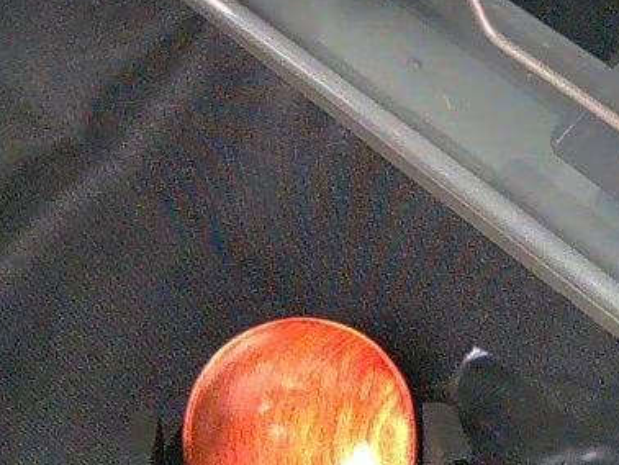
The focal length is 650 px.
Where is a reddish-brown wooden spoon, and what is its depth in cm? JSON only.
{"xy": [298, 423], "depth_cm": 16.5}
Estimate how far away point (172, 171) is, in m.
0.212
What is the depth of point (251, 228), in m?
0.206
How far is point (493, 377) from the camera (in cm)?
19.1
